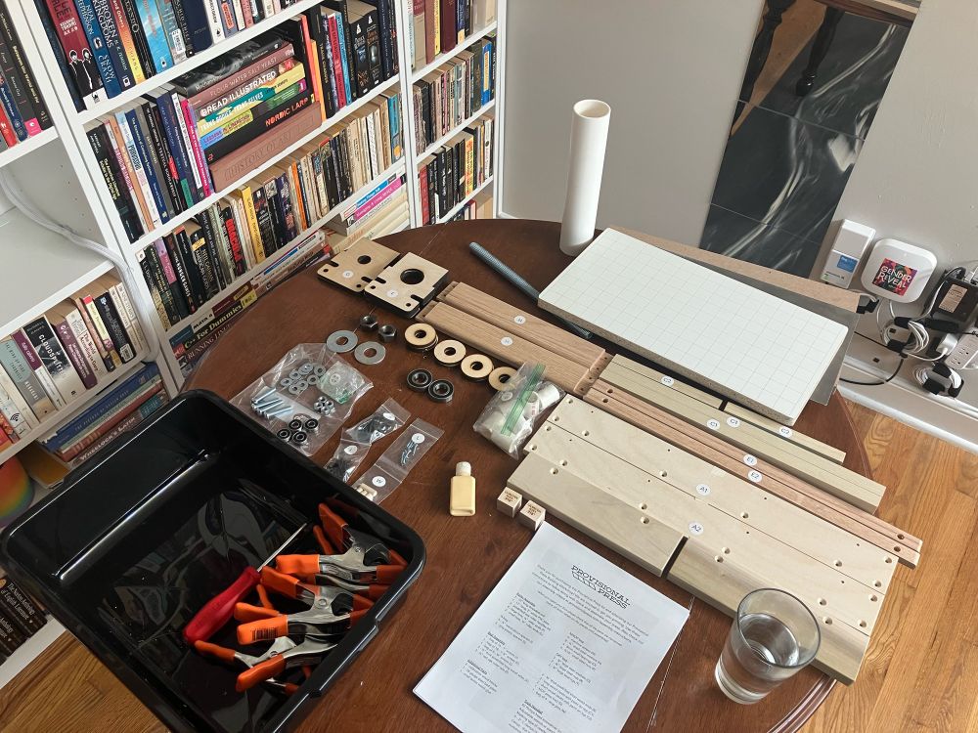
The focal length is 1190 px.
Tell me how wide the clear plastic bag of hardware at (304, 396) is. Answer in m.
0.170

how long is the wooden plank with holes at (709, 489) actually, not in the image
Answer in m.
0.467

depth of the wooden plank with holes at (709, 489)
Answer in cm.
148.5

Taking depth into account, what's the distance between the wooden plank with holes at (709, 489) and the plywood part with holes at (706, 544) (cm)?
8.2

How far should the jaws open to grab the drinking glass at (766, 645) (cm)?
9.2

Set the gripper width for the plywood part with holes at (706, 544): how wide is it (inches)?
3.8

